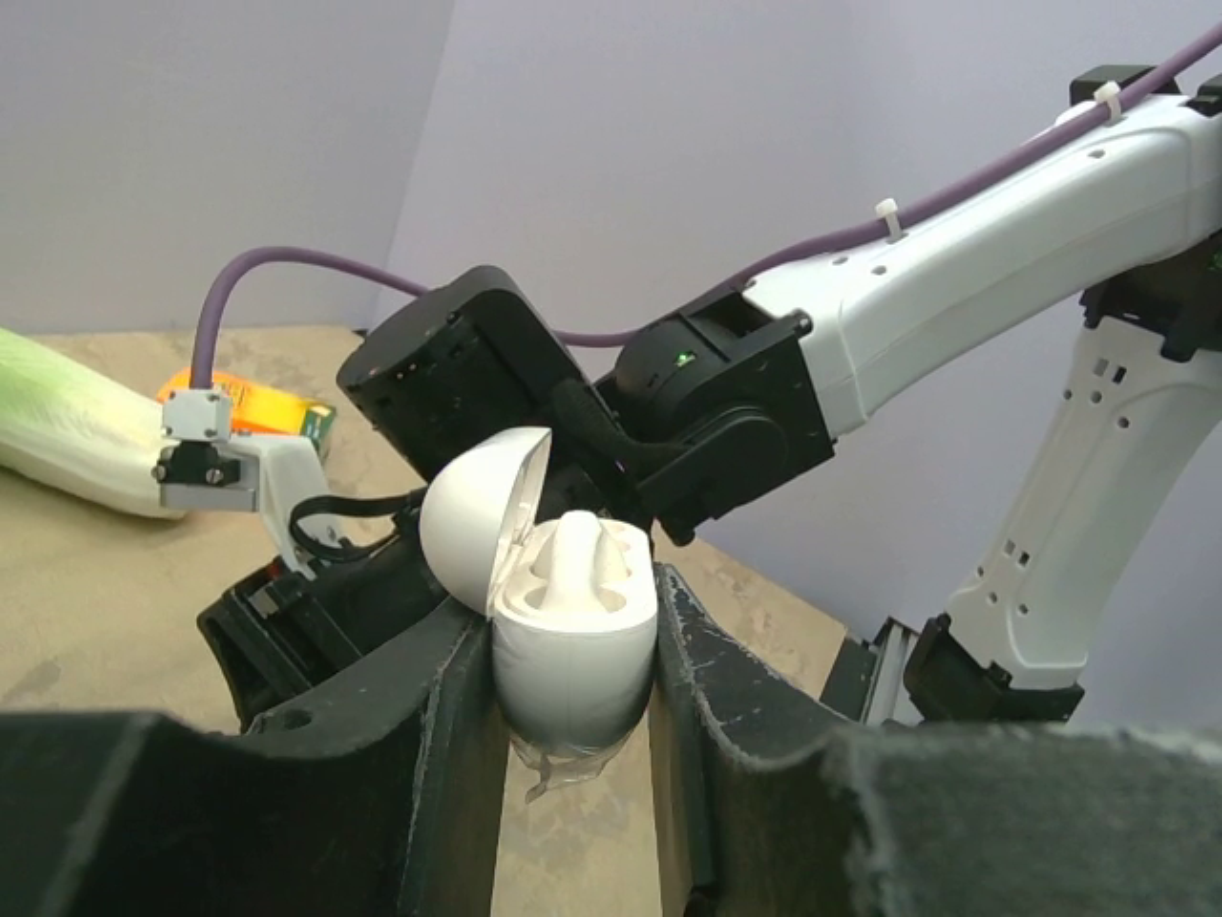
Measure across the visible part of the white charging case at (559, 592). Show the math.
Physical size ≈ 4.8 cm
Edges: (483, 441), (629, 731)
Size in pixels = √((629 − 483)² + (731 − 441)²) = 325 px
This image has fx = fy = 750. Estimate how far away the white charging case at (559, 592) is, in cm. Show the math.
Distance = focal length × physical size ÷ size in pixels = 750 × 4.8 ÷ 325 = 11.1 cm
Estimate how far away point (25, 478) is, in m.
0.465
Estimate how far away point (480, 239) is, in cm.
88.6
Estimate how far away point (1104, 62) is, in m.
0.590
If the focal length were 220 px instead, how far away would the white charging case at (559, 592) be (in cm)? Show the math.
Distance = focal length × physical size ÷ size in pixels = 220 × 4.8 ÷ 325 = 3.2 cm
